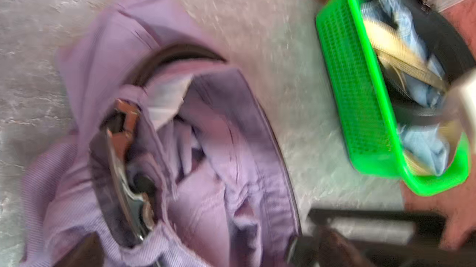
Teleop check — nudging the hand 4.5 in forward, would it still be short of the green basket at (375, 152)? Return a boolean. True
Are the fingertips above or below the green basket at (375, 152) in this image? In the image, the fingertips are below the green basket at (375, 152).
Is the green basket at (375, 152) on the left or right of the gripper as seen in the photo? Should be right.
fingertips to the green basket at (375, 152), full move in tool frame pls Move the gripper 10.2 in to the right, 5.9 in down and 9.9 in forward.
